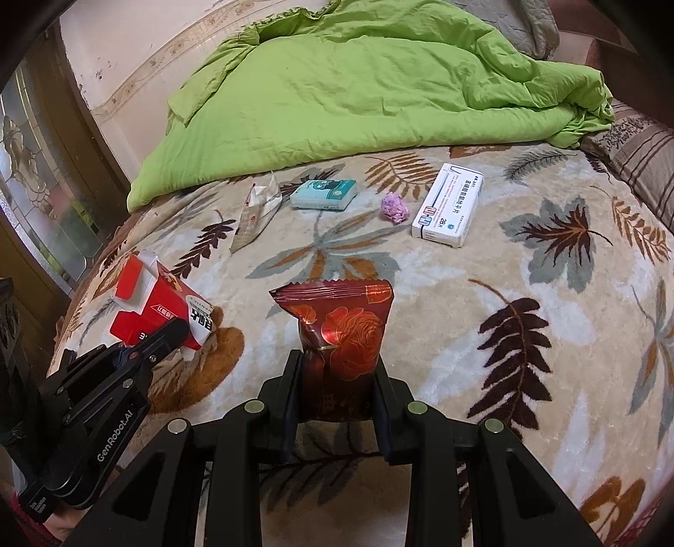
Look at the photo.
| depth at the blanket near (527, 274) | 18 cm |
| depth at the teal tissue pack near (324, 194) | 30 cm |
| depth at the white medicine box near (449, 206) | 23 cm |
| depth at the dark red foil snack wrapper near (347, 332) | 9 cm |
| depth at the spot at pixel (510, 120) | 30 cm |
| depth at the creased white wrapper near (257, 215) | 31 cm |
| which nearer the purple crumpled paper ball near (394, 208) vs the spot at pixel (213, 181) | the purple crumpled paper ball near (394, 208) |
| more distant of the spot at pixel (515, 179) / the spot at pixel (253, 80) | the spot at pixel (253, 80) |
